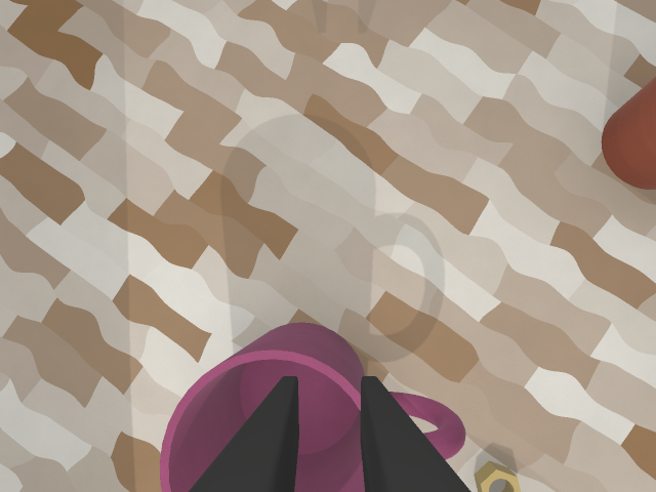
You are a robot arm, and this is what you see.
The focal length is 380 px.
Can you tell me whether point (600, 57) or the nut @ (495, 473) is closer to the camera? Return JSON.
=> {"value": "nut @ (495, 473)"}
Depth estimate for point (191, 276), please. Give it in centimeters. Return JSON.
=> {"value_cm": 22.2}
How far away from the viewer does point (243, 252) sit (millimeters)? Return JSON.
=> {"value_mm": 222}
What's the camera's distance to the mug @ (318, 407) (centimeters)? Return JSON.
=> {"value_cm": 20.8}
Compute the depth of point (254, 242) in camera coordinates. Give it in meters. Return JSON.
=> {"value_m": 0.222}
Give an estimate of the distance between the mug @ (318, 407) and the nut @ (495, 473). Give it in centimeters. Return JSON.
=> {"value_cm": 9.7}
